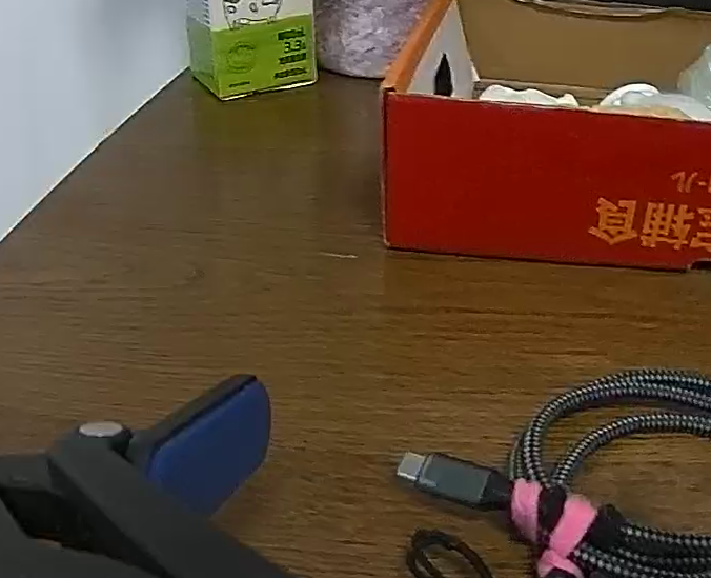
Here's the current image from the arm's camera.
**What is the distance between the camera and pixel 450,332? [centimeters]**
Approximately 28.9 centimeters.

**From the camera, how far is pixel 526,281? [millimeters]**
Approximately 313 millimeters.

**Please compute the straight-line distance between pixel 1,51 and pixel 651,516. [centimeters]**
Approximately 72.6 centimeters.

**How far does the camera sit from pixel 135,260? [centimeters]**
Approximately 33.8 centimeters.

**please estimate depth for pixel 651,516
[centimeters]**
Approximately 20.8 centimeters.

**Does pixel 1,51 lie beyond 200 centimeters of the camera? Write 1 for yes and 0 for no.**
0

